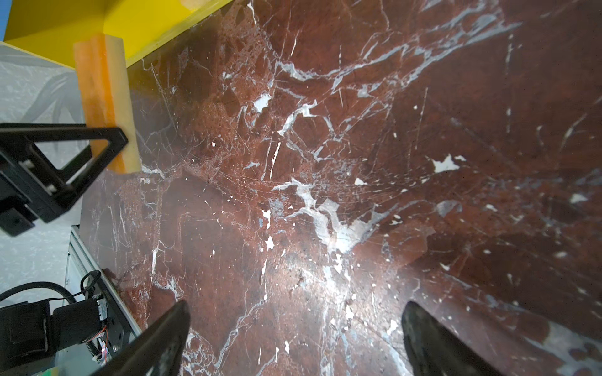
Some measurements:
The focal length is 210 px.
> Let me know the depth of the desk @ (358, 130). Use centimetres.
Around 15.2 centimetres
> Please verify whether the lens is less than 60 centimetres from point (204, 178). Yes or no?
Yes
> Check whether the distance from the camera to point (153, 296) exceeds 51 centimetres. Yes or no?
No
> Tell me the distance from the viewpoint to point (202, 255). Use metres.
Around 0.249 metres
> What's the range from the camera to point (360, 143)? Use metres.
Around 0.150 metres
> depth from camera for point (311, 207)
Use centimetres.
Around 17.0 centimetres
